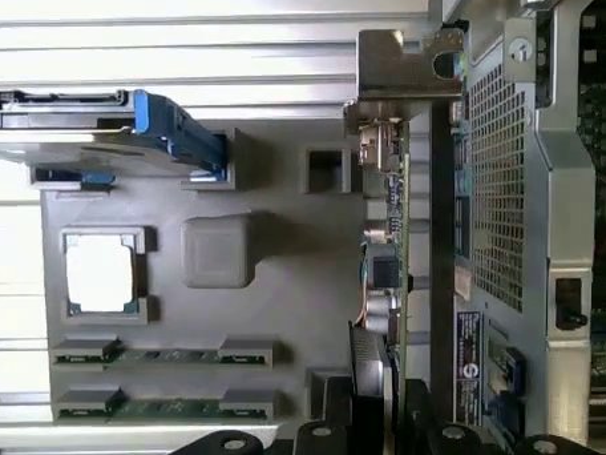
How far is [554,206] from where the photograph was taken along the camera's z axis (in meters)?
0.185

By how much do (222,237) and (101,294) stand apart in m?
0.171

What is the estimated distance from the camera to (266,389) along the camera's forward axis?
0.361 m

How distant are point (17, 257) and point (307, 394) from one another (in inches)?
8.83

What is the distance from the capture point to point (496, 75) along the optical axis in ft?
0.826

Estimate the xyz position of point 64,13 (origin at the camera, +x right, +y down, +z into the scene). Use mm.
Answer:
(-162, -145, 371)

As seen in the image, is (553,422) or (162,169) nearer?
(553,422)

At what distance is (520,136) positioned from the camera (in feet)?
0.709

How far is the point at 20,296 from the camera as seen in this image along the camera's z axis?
1.241 feet

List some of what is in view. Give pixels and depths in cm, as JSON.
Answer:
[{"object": "gpu", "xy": [388, 300], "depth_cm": 14.8}]

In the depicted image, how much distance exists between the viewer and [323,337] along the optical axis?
360mm

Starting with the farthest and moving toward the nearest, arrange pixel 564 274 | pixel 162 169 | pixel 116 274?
1. pixel 116 274
2. pixel 162 169
3. pixel 564 274

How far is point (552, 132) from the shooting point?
198 millimetres

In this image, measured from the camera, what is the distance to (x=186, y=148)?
248mm

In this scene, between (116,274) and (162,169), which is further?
(116,274)

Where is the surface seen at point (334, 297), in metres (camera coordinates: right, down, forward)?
(0.022, 0.048, 0.359)

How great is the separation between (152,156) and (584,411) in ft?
0.707

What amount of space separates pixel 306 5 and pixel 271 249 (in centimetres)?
16.6
